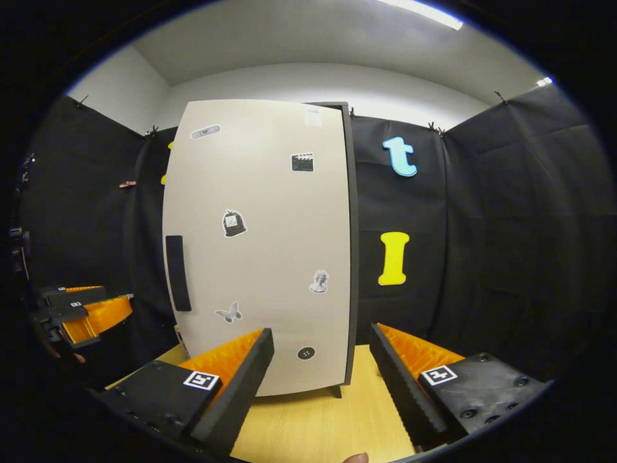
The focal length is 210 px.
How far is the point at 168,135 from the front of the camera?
2.550ft

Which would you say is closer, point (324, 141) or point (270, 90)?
point (324, 141)

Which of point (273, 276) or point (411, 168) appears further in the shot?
point (411, 168)

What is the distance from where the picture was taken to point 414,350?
8.6 cm

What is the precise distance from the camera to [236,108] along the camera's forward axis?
0.897ft

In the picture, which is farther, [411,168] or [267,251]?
[411,168]

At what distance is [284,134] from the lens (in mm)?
303

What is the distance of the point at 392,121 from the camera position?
33.56 inches

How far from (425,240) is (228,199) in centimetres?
83.3

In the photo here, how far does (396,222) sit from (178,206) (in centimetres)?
79.4

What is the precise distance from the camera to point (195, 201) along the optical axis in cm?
25.6

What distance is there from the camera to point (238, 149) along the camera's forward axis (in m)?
0.277

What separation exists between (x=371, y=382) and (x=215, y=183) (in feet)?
2.201

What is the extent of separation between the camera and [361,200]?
32.46 inches

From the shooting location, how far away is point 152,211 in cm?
76.0

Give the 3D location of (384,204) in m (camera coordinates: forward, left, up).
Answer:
(0.823, -0.321, 0.133)

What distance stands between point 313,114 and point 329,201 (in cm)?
19.3

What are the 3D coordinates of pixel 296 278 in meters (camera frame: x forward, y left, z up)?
(0.304, 0.018, -0.081)

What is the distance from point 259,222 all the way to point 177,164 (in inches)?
6.44

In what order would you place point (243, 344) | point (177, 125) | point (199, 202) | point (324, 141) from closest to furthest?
point (243, 344), point (199, 202), point (324, 141), point (177, 125)

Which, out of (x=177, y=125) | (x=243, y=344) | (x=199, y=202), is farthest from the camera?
(x=177, y=125)

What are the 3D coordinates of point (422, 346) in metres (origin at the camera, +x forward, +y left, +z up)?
(0.087, -0.065, -0.075)

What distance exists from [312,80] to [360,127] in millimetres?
619
